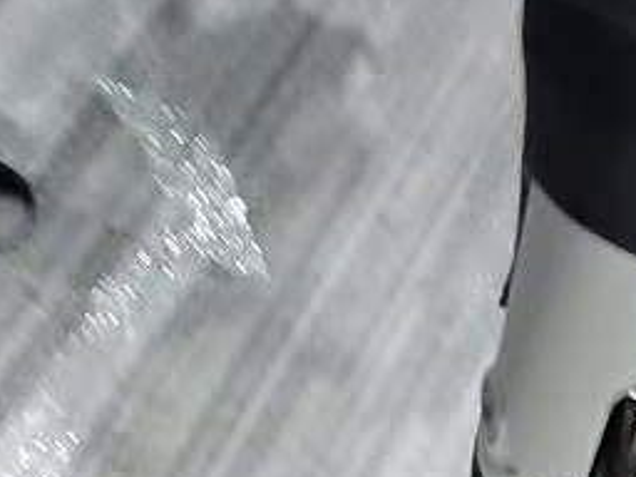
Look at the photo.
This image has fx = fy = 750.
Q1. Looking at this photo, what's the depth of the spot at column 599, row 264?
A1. 9.0 cm, roughly.

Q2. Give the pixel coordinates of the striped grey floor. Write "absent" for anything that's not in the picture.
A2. column 48, row 336

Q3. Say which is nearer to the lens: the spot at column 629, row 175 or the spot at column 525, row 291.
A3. The spot at column 629, row 175 is in front.

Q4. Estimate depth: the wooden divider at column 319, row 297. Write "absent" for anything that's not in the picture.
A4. absent

